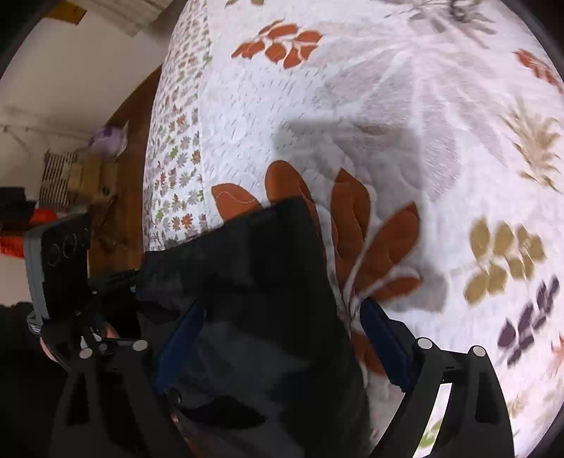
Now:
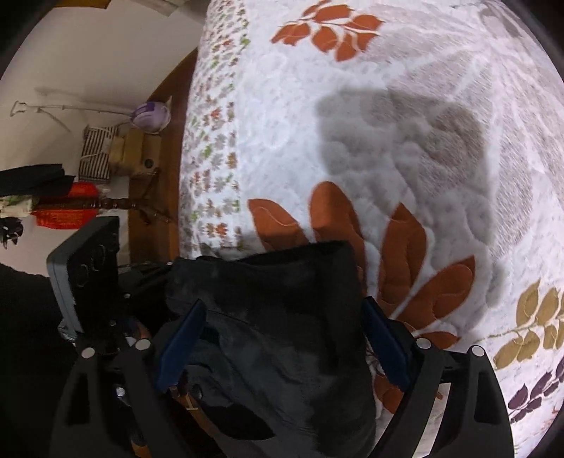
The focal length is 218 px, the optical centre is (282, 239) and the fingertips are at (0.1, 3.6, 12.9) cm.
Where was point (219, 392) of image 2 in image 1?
[197, 390]
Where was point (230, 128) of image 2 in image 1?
[194, 130]
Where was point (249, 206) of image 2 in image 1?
[213, 193]
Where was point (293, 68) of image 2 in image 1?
[249, 77]
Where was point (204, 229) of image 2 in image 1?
[170, 225]
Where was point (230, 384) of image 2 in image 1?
[207, 375]
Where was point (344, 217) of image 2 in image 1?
[296, 187]
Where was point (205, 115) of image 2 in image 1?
[171, 122]
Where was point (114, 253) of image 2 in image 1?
[85, 249]
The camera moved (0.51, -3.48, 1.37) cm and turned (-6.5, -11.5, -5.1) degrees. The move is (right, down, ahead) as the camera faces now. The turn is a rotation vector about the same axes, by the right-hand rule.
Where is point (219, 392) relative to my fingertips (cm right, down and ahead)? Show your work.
In image 1: (197, 390)
Lens distortion: too large to triangulate
Depth by eye ≈ 15.9 cm
Right of the camera ≈ -5.9 cm
Down from the camera ≈ 14.4 cm
Offset = (right, down, depth) − fingertips = (-5.9, 14.4, 15.9) − (0.1, 3.6, 12.9) = (-6.0, 10.8, 3.0) cm
Would closing now pinch that exact spot? no
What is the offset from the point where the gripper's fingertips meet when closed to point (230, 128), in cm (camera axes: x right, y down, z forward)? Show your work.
In image 1: (194, 130)
Lens distortion: too large to triangulate
Depth by eye ≈ 15.4 cm
Right of the camera ≈ -4.2 cm
Down from the camera ≈ -8.9 cm
Offset = (right, down, depth) − fingertips = (-4.2, -8.9, 15.4) − (0.1, 3.6, 12.9) = (-4.3, -12.5, 2.5) cm
Would closing now pinch that exact spot? no
